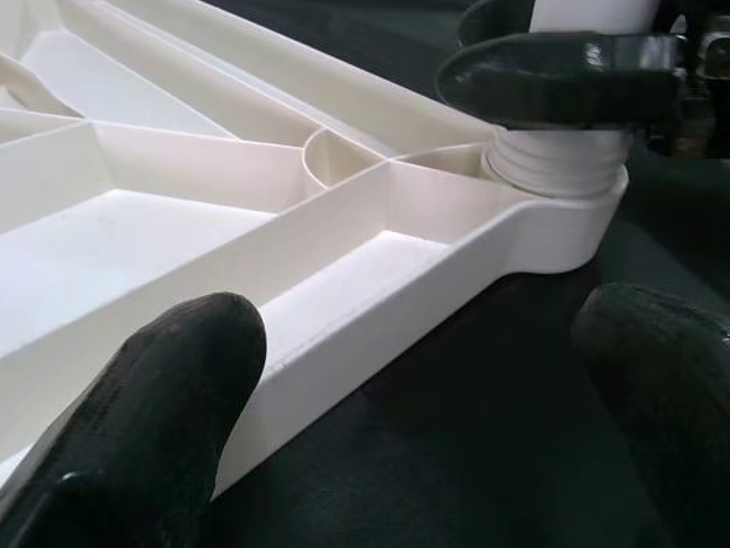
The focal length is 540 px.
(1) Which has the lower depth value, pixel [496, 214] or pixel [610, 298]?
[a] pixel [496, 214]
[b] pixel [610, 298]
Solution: b
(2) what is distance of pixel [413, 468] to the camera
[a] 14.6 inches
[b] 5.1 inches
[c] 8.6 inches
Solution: b
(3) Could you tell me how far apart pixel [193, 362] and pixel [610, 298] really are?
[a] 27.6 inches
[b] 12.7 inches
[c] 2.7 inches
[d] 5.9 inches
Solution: c
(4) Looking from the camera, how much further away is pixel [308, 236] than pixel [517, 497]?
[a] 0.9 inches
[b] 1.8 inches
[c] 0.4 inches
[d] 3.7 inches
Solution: b
